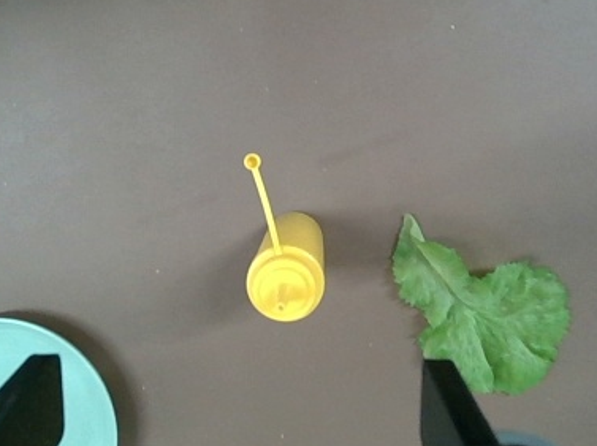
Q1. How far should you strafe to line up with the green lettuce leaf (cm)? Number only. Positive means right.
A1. +18.4

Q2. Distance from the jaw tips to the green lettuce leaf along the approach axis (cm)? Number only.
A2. 31.5

